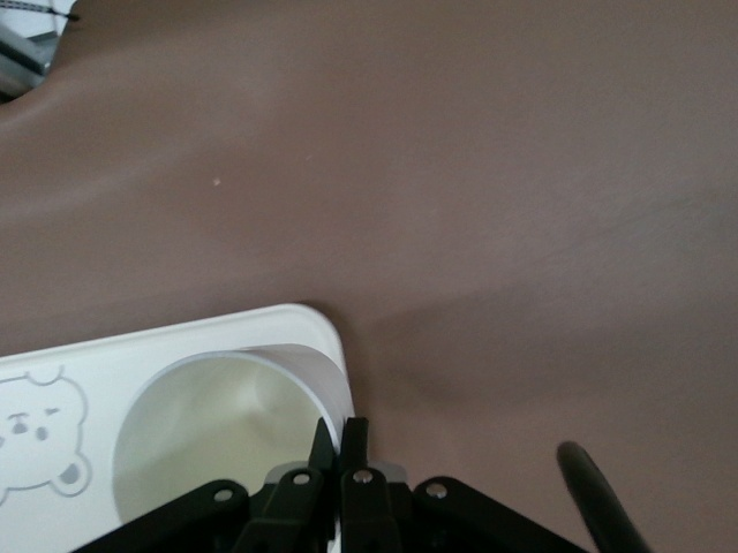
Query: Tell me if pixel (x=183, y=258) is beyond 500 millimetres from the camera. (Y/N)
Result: N
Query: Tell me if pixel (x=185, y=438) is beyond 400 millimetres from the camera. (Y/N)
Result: N
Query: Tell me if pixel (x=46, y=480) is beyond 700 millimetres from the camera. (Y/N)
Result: N
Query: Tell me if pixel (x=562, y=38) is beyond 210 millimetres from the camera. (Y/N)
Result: Y
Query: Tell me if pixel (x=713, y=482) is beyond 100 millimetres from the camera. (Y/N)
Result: Y
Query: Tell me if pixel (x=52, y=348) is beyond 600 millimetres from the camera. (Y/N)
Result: N
